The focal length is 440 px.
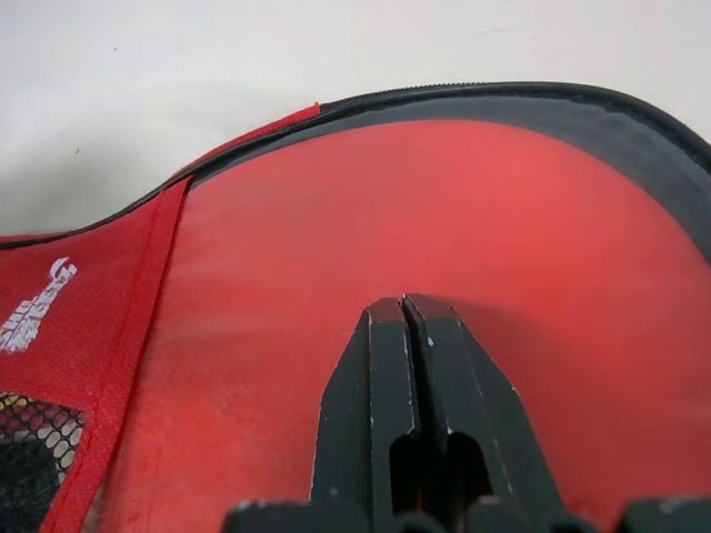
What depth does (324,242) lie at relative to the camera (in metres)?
0.127

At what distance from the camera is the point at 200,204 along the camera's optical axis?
0.147 meters

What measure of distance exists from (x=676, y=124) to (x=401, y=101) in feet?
0.264

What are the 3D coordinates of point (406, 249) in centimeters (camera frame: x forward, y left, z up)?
(11.8, -1.5, 0.5)

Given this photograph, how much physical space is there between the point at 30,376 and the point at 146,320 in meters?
0.035

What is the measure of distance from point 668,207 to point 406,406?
89mm

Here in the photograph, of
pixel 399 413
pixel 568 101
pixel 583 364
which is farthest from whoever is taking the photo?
pixel 568 101

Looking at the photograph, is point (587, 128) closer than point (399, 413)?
No

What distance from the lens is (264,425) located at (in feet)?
0.332

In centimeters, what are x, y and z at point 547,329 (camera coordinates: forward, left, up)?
(9.7, -4.4, -1.4)

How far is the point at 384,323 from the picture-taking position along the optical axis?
0.077 m

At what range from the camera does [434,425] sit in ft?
0.210

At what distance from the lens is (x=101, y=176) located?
0.662 feet

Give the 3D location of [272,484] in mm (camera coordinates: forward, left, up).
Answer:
(94, 17, -47)

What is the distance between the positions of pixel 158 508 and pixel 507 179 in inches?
4.70

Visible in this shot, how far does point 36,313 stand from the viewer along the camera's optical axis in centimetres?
13.2

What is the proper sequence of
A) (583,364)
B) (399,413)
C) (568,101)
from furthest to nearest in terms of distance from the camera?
(568,101) → (583,364) → (399,413)

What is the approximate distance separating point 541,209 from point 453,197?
0.076 feet

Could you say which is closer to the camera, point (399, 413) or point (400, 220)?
point (399, 413)

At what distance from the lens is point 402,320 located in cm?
7.9

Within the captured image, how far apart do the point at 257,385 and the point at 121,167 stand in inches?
5.80

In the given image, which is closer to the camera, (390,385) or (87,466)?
(390,385)

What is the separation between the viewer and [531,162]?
12.1cm
